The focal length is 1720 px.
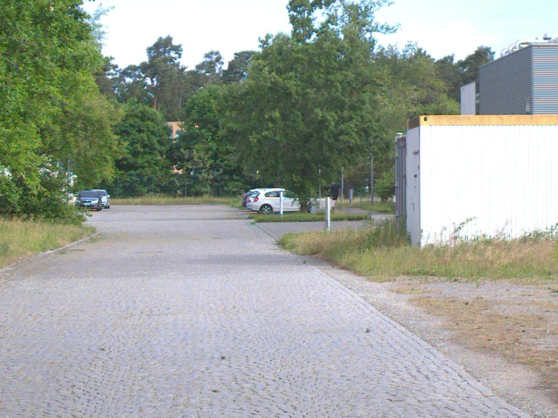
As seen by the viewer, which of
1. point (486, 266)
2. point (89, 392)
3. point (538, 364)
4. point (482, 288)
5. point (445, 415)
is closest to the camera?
point (445, 415)

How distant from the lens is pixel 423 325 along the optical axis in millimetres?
18551

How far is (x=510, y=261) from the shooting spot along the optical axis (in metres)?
28.6

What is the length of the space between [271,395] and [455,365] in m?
2.53

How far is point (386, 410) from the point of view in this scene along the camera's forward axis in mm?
11758

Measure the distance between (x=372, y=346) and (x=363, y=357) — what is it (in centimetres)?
90

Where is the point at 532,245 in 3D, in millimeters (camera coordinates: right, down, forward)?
(4404, 626, 30070)

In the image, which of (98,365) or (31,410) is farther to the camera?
(98,365)

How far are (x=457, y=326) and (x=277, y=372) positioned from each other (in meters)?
5.05

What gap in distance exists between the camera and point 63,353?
614 inches

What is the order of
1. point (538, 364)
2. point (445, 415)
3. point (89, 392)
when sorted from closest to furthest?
point (445, 415) < point (89, 392) < point (538, 364)

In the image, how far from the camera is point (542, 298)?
73.9 feet

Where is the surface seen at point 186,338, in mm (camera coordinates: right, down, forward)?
(-907, 1267, 16954)

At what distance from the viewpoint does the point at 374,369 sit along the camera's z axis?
47.6 feet

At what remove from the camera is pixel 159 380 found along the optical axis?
13.5 metres

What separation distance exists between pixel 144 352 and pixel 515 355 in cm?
334

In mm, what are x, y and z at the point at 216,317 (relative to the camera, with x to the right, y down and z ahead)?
(-716, 1235, 19792)

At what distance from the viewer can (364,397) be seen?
40.8 feet

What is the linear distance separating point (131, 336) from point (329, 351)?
2.48 m

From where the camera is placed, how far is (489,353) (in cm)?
1546

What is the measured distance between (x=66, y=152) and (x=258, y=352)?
46.8 metres

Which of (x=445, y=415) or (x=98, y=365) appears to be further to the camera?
(x=98, y=365)

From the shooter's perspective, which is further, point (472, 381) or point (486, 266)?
point (486, 266)
